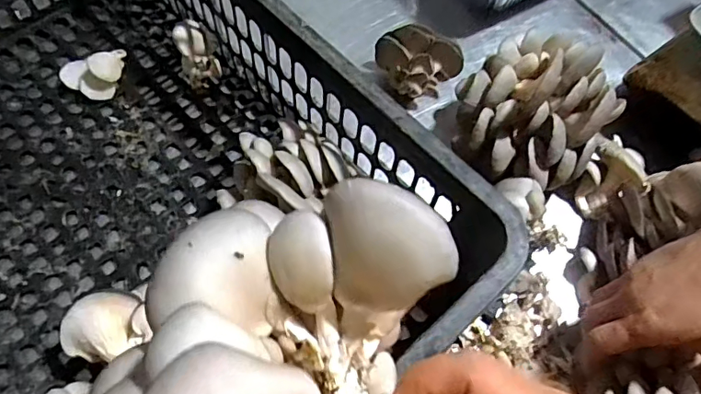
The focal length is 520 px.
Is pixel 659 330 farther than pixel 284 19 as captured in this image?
No

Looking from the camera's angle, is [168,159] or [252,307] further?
[168,159]

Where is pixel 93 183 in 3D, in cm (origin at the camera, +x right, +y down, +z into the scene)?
(-26.4, -1.4, 52.9)

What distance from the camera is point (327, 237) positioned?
0.193 m

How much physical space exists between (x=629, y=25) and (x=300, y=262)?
66.2cm

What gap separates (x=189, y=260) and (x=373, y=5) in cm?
54.0

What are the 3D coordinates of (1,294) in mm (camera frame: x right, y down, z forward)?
(-322, 89, 475)

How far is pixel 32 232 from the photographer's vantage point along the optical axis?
0.506 meters

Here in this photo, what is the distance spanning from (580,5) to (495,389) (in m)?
0.647

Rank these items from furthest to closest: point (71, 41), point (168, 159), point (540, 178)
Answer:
1. point (71, 41)
2. point (168, 159)
3. point (540, 178)

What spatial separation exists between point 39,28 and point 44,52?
30mm

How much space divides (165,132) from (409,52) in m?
0.280

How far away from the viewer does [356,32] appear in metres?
0.639

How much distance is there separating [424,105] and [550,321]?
0.888 ft

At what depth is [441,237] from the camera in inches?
7.21

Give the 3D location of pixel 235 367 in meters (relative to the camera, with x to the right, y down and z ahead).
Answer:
(-0.032, 0.048, 0.145)

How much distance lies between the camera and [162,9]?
2.083 ft

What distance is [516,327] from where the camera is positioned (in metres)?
0.443

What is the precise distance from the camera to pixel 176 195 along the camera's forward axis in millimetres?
530

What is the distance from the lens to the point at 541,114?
18.73 inches

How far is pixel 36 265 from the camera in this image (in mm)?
490

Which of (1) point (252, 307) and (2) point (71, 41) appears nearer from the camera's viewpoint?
(1) point (252, 307)

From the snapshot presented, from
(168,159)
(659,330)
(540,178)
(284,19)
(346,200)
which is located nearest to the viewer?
(346,200)
